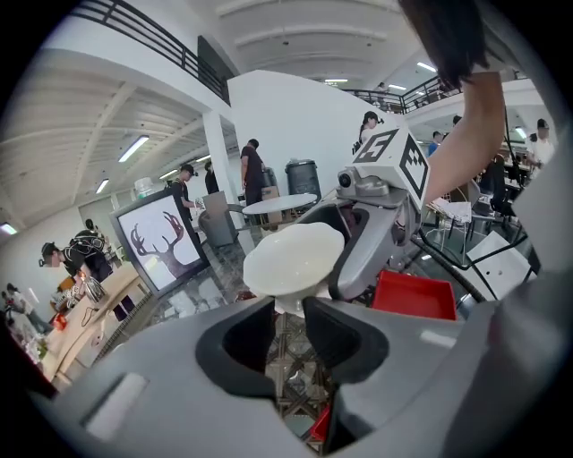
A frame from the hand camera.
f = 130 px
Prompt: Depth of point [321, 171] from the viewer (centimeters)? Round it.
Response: 293 cm

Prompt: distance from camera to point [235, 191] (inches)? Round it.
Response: 100 in

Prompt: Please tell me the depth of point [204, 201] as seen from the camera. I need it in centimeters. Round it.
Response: 41 cm

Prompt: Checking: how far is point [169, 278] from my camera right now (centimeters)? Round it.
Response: 23 cm

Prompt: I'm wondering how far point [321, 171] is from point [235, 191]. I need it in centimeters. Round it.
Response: 198 cm

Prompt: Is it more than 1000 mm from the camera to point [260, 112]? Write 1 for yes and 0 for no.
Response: 1

